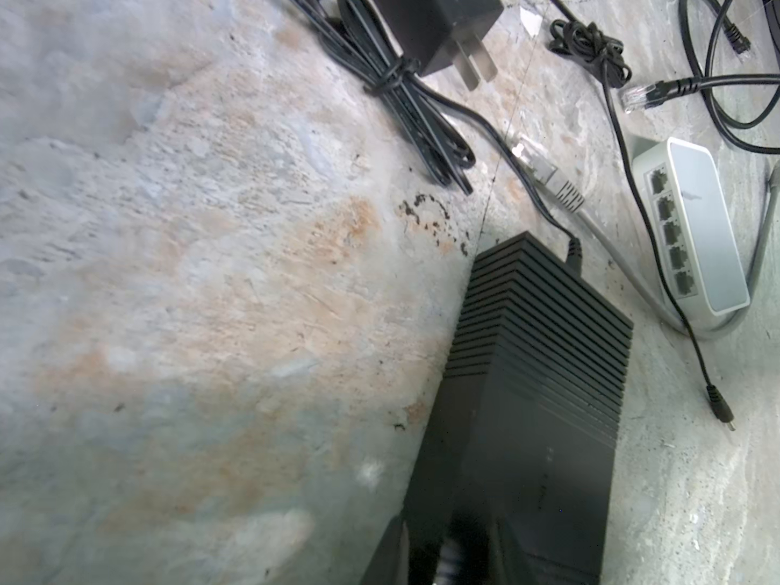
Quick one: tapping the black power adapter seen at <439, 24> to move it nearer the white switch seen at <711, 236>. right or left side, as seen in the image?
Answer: left
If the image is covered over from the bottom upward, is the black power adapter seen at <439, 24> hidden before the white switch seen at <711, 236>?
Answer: no
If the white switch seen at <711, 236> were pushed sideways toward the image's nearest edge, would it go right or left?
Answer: right
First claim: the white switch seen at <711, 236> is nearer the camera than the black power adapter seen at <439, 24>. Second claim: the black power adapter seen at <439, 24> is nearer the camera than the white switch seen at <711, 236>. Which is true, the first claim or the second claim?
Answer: the second claim
